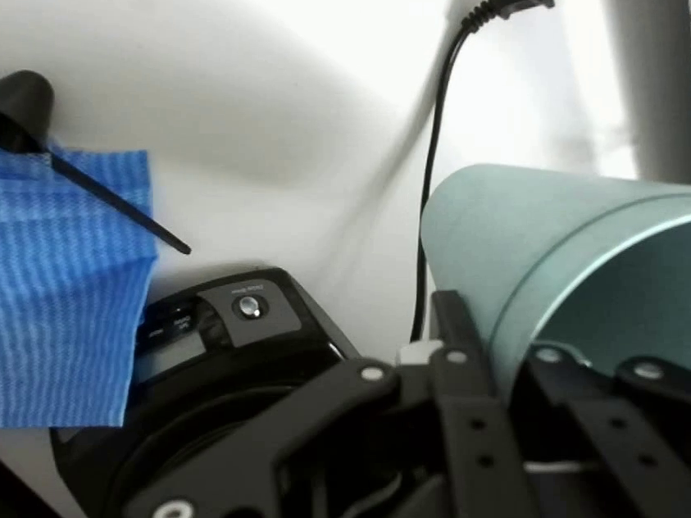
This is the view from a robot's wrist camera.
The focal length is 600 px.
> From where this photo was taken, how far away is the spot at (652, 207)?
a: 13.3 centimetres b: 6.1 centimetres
a
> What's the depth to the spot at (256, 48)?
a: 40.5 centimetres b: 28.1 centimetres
b
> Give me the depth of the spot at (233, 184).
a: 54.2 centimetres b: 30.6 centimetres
b
